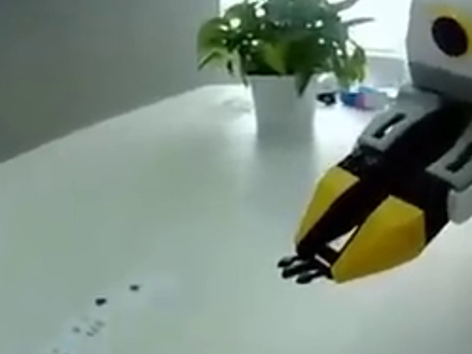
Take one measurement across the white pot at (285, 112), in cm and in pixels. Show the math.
Actual span: about 12.8 cm
Edge pixels: (254, 106), (313, 106)
Span in pixels = 313 - 254 = 59 px
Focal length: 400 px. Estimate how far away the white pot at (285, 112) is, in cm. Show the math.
Distance = focal length * actual span / span in pixels = 400 * 12.8 / 59 = 86.8 cm
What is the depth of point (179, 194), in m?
0.554
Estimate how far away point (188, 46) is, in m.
2.260
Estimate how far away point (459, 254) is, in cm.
36.5
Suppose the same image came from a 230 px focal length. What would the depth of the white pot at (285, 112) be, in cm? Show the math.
Distance = focal length * actual span / span in pixels = 230 * 12.8 / 59 = 49.9 cm
